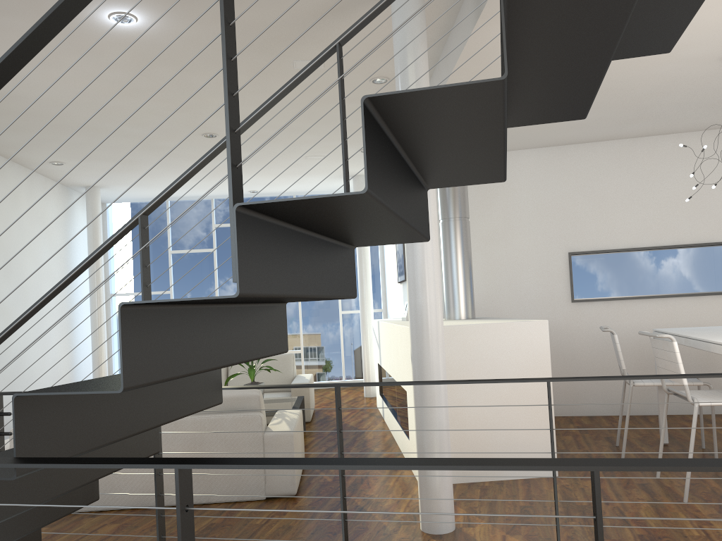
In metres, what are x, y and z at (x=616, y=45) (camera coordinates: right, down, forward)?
(0.55, -0.52, 1.33)

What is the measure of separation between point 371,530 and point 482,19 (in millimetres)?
2281

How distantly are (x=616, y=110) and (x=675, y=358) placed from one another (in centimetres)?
203

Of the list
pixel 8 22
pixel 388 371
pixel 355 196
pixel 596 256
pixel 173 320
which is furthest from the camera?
pixel 596 256

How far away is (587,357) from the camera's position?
5025 mm

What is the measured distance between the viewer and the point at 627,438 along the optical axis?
4.16 metres

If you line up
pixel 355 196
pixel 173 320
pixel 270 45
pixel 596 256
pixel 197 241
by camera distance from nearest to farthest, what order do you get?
pixel 355 196, pixel 173 320, pixel 270 45, pixel 596 256, pixel 197 241

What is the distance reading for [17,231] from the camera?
5474mm

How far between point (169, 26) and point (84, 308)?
460 cm

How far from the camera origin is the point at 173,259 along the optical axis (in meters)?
7.68

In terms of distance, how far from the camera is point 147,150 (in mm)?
5333

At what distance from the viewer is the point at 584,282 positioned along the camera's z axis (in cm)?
512

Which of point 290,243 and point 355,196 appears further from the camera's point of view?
point 290,243

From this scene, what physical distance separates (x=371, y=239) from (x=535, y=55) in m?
0.68

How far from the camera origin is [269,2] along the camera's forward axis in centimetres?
291

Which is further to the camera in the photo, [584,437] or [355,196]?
[584,437]

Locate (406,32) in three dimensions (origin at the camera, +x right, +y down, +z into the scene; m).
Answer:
(0.20, -1.10, 2.68)

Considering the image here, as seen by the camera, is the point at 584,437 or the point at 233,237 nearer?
the point at 233,237

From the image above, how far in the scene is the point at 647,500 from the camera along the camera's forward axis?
2897 millimetres

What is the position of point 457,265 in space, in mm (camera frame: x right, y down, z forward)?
(685, -148, 4414)

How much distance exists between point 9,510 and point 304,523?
1546 millimetres

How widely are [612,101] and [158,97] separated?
2927 mm

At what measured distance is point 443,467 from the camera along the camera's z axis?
979 millimetres
